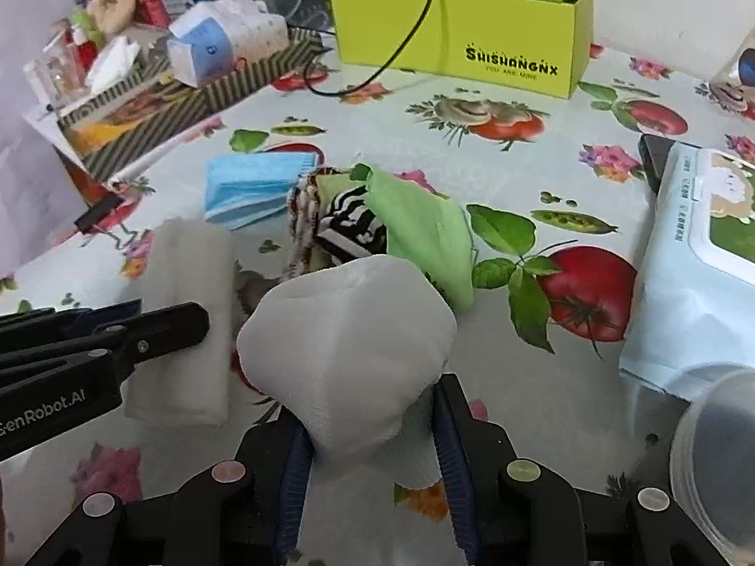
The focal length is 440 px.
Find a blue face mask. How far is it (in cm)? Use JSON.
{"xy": [247, 187], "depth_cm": 28.5}
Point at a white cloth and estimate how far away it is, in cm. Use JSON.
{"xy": [345, 344], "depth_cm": 10.3}
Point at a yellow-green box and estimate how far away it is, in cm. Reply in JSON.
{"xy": [519, 43], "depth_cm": 35.0}
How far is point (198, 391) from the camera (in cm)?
17.8
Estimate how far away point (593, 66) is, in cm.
42.0
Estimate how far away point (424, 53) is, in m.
0.413
